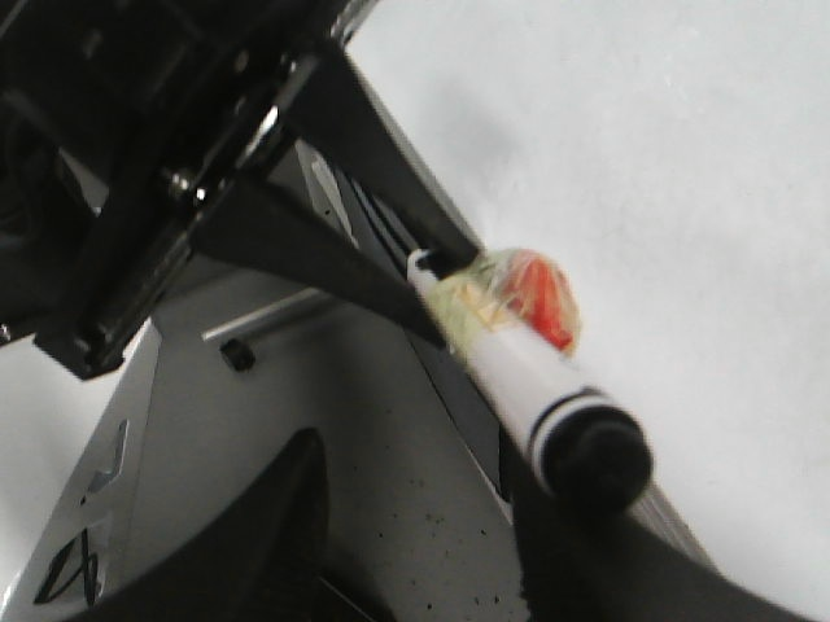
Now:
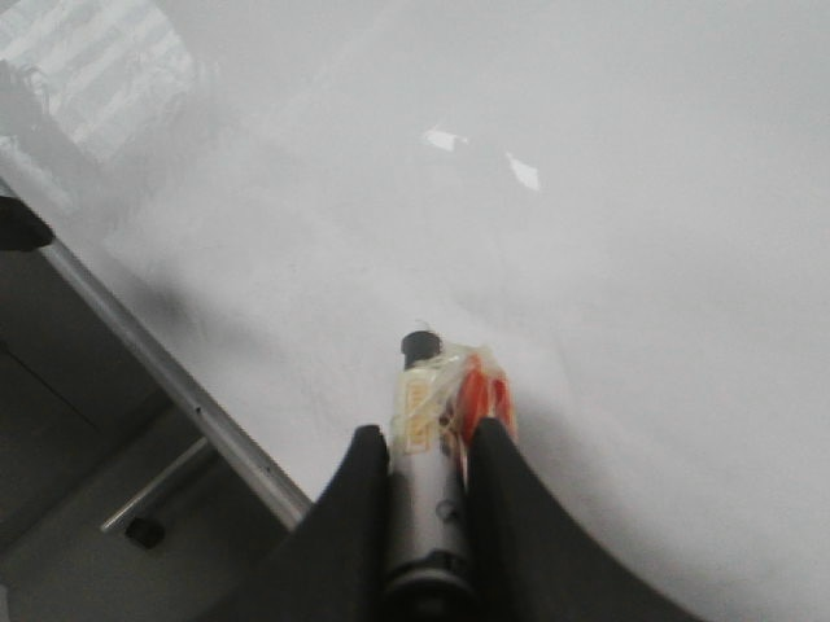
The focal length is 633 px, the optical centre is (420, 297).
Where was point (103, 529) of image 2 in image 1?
[204, 337]
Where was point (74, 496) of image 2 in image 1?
[184, 301]
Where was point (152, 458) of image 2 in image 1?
[262, 290]
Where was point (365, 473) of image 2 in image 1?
on the gripper
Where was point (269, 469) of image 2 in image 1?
hidden
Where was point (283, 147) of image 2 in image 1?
out of view
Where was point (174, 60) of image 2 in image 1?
out of view
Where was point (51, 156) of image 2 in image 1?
out of view
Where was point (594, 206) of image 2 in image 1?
out of view
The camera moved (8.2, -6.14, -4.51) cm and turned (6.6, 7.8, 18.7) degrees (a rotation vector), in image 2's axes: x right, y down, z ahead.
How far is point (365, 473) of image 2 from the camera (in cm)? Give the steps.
Same point in image 1: it moves with the camera, so can't triangulate
Depth: about 9.3 cm
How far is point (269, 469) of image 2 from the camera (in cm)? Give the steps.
Same point in image 1: hidden, so can't triangulate
Depth: about 32.0 cm
